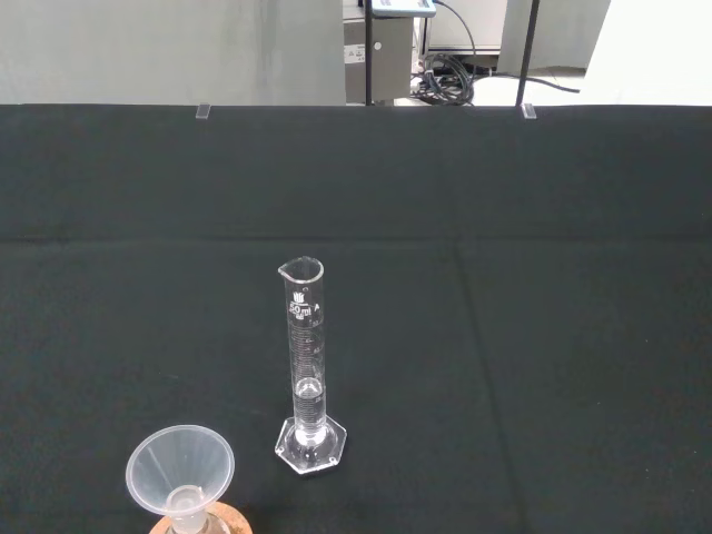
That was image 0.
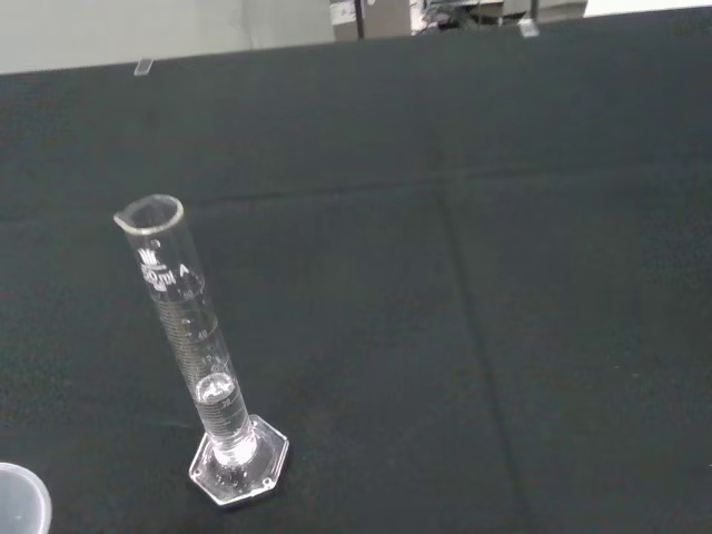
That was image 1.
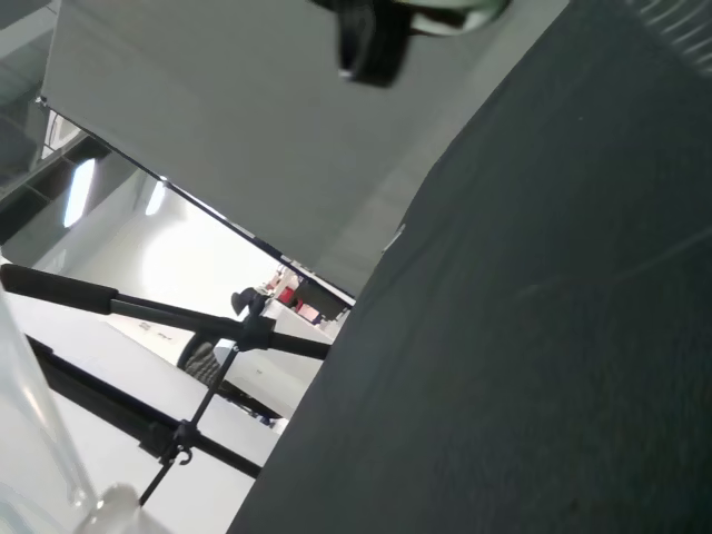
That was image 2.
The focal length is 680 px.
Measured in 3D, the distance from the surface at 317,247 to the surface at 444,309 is 194 cm.
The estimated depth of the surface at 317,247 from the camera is 231 cm.
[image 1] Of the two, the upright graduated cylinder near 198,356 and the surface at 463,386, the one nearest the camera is the upright graduated cylinder near 198,356.
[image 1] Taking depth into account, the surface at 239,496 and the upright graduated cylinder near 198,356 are 11 cm apart.
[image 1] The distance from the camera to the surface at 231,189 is 66 cm.
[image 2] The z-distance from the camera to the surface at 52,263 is 613 cm.
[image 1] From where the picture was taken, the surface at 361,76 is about 81 cm away.
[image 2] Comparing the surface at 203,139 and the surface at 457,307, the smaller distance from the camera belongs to the surface at 457,307.
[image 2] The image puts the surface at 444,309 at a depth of 38 cm.
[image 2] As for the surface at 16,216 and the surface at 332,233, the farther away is the surface at 16,216.
